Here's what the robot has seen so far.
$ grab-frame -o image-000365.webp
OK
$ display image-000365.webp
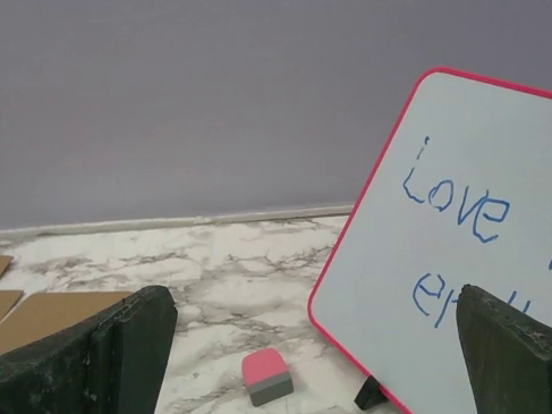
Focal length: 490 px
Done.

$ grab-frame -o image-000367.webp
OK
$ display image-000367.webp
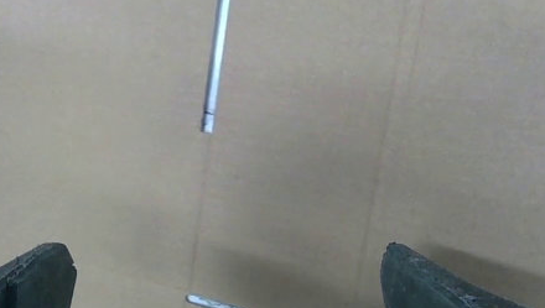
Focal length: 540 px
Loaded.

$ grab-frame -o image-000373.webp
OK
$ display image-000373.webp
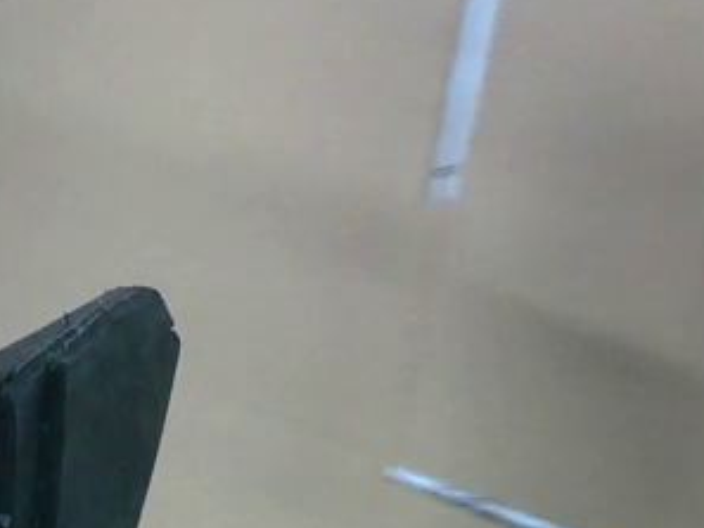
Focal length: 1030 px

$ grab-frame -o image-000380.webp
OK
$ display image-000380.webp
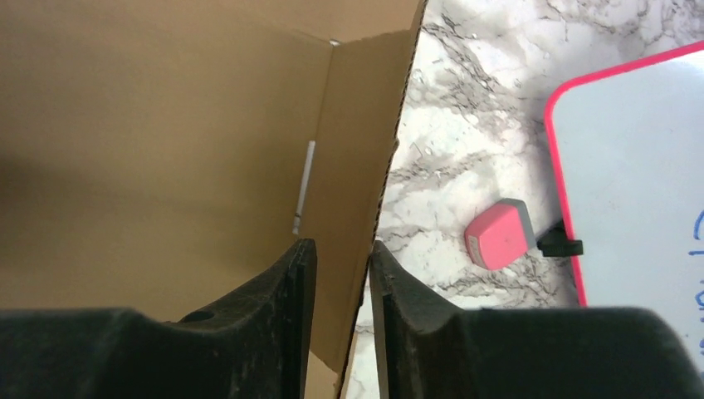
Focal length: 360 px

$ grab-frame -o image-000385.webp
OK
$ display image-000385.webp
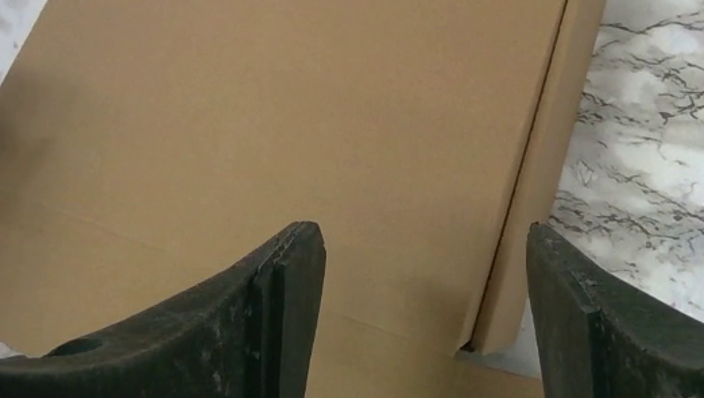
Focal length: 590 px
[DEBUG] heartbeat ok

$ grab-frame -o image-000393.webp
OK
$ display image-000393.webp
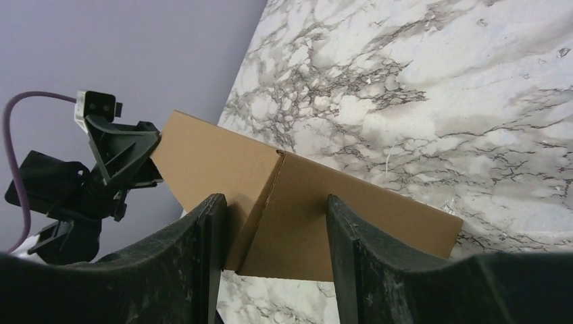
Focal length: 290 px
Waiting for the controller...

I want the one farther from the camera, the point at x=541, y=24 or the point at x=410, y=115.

the point at x=410, y=115

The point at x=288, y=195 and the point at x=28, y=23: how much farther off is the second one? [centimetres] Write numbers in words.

forty-four centimetres

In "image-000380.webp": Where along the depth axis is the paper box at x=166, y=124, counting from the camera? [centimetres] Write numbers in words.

nineteen centimetres

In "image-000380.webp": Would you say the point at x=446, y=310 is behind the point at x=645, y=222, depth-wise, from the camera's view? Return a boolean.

false

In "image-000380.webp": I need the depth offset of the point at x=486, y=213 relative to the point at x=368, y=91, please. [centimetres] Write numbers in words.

eleven centimetres

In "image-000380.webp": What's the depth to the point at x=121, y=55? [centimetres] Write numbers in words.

eighteen centimetres

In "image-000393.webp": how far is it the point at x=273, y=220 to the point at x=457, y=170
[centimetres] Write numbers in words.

nineteen centimetres

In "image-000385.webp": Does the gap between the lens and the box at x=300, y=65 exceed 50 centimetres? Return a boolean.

false

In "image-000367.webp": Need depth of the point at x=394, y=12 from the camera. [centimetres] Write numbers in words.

seventeen centimetres

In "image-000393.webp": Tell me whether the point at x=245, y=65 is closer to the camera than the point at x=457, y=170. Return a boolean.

false

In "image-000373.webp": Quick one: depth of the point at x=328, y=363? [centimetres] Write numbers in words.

twenty-four centimetres

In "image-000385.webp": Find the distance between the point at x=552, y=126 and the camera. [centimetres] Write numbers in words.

twenty centimetres

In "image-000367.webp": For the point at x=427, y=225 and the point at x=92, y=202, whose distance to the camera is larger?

the point at x=92, y=202

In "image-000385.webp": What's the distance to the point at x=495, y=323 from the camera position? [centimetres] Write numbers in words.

nineteen centimetres

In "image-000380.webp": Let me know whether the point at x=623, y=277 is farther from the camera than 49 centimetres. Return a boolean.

false

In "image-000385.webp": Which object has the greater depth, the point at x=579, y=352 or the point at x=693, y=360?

the point at x=579, y=352

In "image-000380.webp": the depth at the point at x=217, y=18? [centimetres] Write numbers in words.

twenty centimetres

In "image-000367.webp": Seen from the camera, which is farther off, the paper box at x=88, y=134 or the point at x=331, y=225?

the paper box at x=88, y=134

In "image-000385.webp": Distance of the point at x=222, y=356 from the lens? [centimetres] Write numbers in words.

nine centimetres

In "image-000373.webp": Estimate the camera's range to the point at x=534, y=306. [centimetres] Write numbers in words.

twenty-one centimetres

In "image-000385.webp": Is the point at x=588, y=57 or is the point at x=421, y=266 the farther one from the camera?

the point at x=588, y=57

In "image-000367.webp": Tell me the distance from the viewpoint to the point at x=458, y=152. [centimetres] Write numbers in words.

seventeen centimetres

